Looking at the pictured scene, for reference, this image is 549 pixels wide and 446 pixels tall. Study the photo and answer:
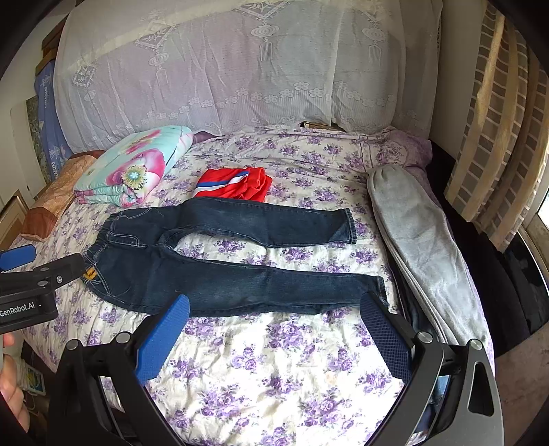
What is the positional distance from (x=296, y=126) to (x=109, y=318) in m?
0.843

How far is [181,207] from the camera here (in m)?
0.557

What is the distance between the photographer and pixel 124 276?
391 millimetres

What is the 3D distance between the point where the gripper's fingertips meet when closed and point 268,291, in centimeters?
27.7

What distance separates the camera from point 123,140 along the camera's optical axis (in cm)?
75.4

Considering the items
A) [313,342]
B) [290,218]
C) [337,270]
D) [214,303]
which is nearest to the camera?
[313,342]

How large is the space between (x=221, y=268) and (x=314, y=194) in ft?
1.169

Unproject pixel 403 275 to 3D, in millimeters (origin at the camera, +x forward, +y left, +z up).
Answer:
(389, -275, -89)

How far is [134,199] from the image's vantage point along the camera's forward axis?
572 millimetres

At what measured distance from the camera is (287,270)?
42.7 centimetres

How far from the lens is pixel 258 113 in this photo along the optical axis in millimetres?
717

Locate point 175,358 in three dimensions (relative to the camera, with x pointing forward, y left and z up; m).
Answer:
(0.292, 0.175, -0.216)

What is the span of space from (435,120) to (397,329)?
35.73 inches

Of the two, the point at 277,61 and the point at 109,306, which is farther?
the point at 277,61

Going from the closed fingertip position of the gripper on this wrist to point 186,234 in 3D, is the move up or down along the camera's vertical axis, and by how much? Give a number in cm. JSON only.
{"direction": "up", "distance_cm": 3.5}

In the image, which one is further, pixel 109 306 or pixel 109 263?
pixel 109 263

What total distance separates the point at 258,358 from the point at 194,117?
90.4cm

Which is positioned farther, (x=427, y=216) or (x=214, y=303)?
(x=427, y=216)

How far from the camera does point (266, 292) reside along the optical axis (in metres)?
0.393

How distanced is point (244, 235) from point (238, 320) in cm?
20.1

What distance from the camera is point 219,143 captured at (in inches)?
30.96

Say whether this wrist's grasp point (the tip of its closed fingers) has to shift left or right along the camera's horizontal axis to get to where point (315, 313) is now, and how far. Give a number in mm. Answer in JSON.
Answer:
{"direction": "right", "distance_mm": 72}

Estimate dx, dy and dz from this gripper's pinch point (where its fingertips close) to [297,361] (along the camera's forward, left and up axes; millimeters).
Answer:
(174, -35, -174)

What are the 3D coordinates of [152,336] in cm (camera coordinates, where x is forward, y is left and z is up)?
(7.1, 5.2, -4.4)

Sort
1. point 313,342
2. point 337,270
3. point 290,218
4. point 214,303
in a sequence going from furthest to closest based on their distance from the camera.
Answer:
1. point 290,218
2. point 337,270
3. point 214,303
4. point 313,342

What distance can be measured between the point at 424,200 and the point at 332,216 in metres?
0.305

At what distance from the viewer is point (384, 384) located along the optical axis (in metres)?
0.252
